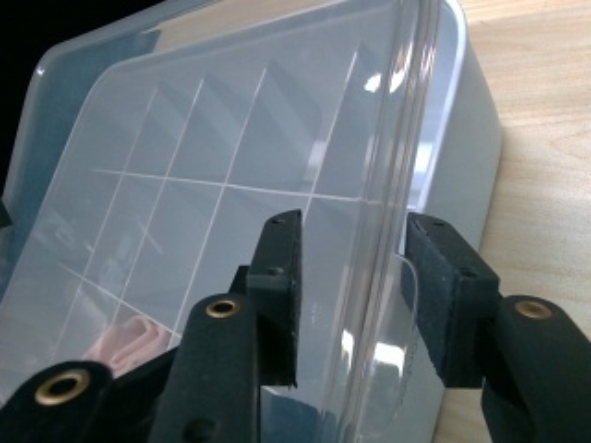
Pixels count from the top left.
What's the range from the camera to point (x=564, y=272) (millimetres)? roughly 154 mm
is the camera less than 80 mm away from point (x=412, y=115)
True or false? false
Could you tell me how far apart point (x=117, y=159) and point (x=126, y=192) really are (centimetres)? roughly 3.0 cm
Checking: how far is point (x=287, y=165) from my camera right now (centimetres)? roughly 17.7 cm
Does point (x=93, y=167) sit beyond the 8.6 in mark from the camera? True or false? true
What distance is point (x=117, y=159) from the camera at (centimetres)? roughly 28.1 cm
